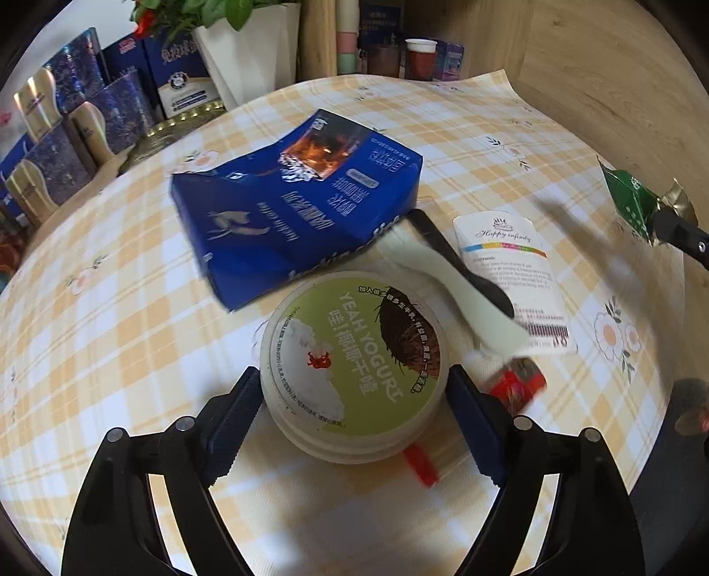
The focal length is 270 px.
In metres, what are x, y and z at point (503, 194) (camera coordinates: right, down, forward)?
(0.135, -0.089, 0.205)

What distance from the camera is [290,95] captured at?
0.32m

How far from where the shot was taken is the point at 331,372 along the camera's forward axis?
10.0 centimetres

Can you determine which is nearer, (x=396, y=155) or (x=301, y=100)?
(x=396, y=155)

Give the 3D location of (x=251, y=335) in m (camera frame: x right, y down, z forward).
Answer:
(-0.053, 0.022, 0.137)

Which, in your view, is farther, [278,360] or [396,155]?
[396,155]

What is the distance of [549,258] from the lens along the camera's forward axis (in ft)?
0.55

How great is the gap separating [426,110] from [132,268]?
1.254 ft

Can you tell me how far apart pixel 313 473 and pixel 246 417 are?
0.137 feet

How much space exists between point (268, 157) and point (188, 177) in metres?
0.07

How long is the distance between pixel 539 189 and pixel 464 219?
0.12 meters

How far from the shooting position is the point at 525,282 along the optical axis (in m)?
0.14

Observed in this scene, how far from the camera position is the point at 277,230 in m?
0.14

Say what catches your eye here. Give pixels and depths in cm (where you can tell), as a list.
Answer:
- green lid (352, 363): 10.2 cm
- small red wrapper (516, 381): 11.3 cm
- pale plastic fork (461, 297): 12.6 cm
- white printed paper card (514, 275): 14.1 cm
- dark blue cardboard coffee box (297, 208): 16.3 cm
- black plastic utensil (452, 257)

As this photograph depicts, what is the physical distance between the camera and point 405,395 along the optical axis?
0.10m

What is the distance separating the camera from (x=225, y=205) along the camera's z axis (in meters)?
0.15

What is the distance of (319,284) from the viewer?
122 millimetres

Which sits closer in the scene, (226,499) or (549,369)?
(226,499)
